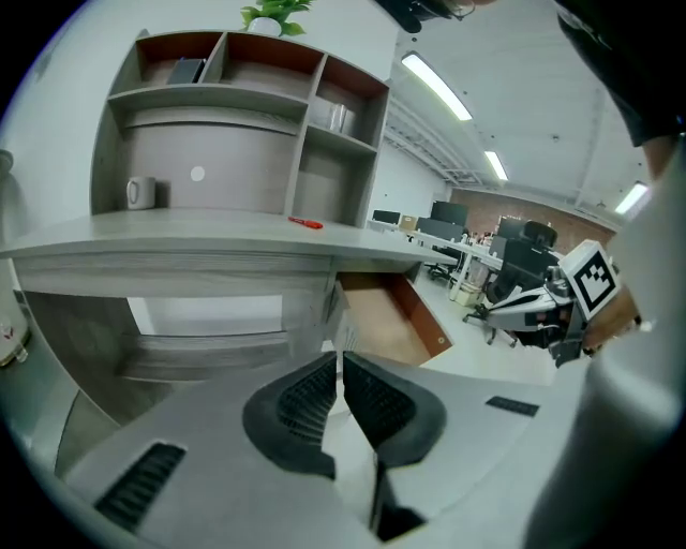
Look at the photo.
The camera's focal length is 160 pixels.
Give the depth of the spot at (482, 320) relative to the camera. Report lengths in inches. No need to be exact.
It's roughly 58 in from the lens.
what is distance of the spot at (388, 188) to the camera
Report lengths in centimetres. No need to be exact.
Roughly 358 cm from the viewpoint.
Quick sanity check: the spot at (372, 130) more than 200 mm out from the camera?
yes
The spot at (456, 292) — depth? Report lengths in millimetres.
It's about 2043 mm away.
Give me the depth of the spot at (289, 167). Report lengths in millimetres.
That's 472 mm.
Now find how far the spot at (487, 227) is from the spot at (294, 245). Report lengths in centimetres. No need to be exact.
Roughly 561 cm in a straight line.
